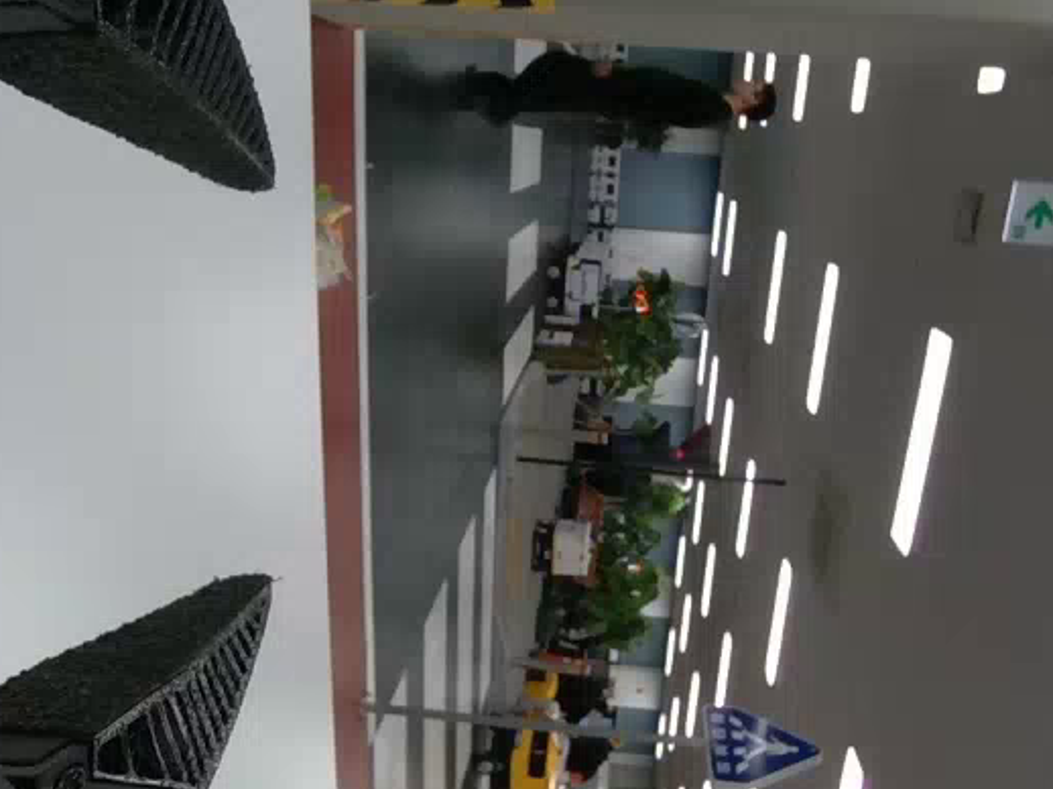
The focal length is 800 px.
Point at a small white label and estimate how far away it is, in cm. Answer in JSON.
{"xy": [1041, 206], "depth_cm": 290.0}
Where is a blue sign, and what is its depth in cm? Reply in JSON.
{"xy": [753, 753], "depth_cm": 328.0}
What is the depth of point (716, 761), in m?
3.19
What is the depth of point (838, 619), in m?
5.47
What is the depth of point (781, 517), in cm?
688.6
